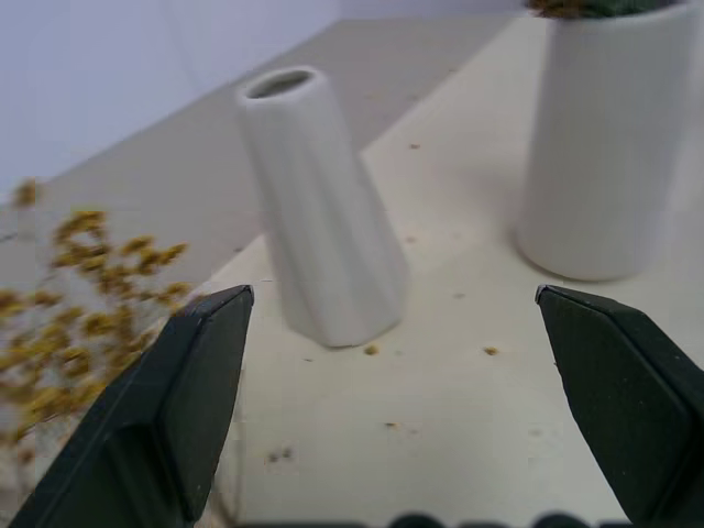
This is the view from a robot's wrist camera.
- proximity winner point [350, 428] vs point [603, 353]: point [603, 353]
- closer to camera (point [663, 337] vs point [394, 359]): point [663, 337]
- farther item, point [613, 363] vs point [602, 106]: point [602, 106]
